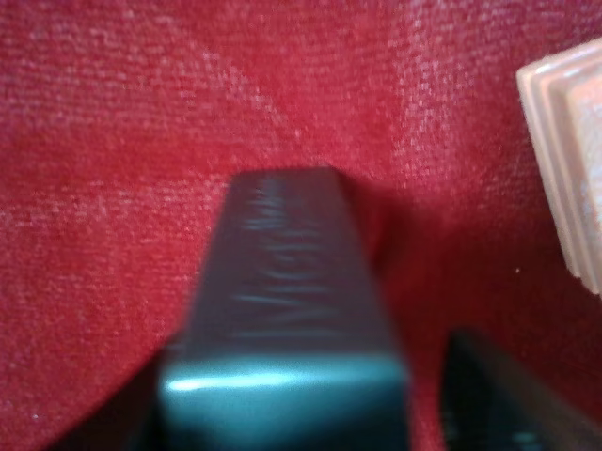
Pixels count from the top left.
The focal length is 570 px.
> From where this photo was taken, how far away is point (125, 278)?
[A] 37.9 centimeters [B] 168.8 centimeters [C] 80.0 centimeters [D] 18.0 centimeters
[D] 18.0 centimeters
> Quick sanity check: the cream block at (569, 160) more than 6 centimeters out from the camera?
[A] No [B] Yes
[B] Yes
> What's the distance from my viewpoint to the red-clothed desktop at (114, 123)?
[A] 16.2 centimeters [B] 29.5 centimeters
[A] 16.2 centimeters
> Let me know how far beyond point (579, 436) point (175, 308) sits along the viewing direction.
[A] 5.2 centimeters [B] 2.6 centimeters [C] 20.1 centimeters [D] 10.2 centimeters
[D] 10.2 centimeters
